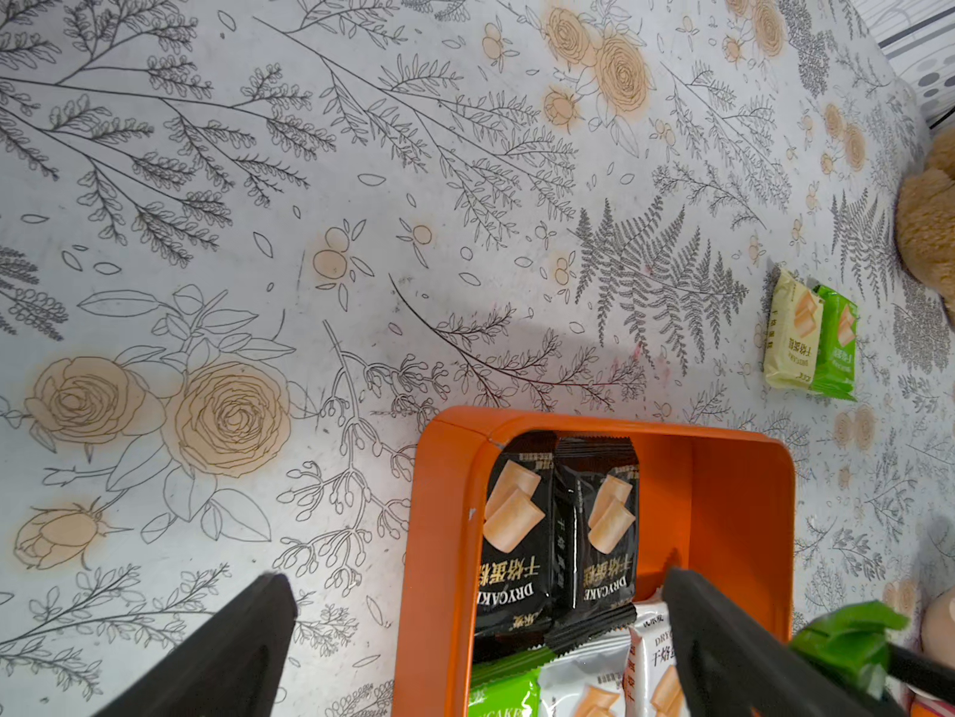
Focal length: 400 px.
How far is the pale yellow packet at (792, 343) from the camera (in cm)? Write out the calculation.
True size ≈ 7.3 cm
Edges: (787, 388), (799, 282)
Size in pixels = √((799 − 787)² + (388 − 282)²) = 107 px
Depth = focal length × true size / size in pixels = 400 × 7.3 / 107 = 27.3 cm
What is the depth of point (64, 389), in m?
0.127
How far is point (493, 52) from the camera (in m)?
0.198
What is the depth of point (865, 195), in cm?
37.2
